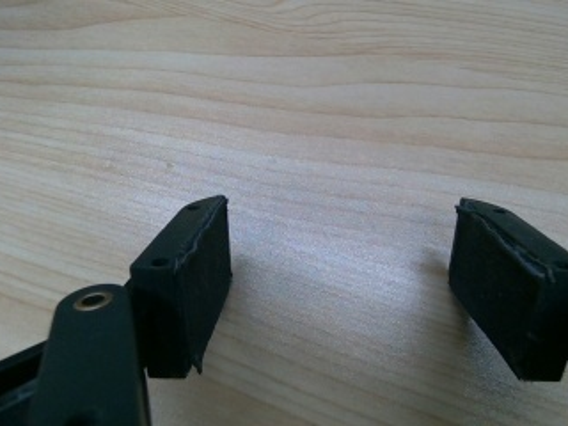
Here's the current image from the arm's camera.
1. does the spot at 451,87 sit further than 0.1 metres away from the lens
yes
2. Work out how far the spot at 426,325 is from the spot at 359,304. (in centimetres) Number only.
1.8
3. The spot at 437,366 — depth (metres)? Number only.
0.092
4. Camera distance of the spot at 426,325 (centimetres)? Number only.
9.7
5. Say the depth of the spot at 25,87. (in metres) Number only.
0.148
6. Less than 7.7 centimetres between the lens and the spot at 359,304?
no
